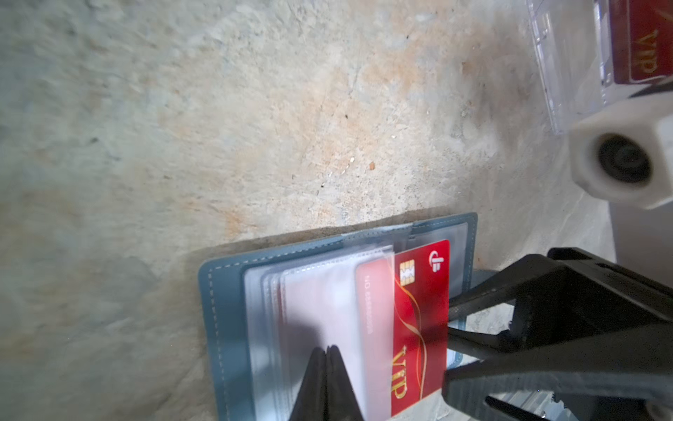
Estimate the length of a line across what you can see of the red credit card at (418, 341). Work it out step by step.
True size ≈ 8.4 cm
Edge pixels: (417, 401), (422, 246)
Size in pixels = √((422 − 417)² + (401 − 246)²) = 155 px
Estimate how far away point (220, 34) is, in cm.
7.6
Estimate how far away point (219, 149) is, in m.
0.081
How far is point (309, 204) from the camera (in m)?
0.100
